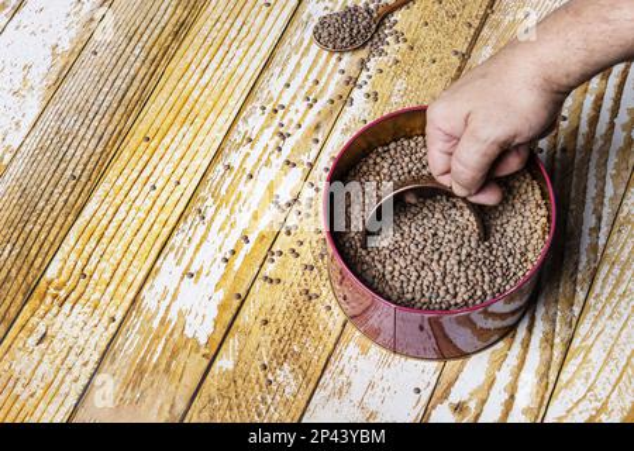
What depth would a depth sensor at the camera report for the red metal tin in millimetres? 816
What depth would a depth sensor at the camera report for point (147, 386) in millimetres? 898
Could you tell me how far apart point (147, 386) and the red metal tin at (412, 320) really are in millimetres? 235
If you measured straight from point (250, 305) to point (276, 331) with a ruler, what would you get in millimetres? 34
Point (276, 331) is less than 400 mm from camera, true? no
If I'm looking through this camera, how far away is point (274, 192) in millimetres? 957
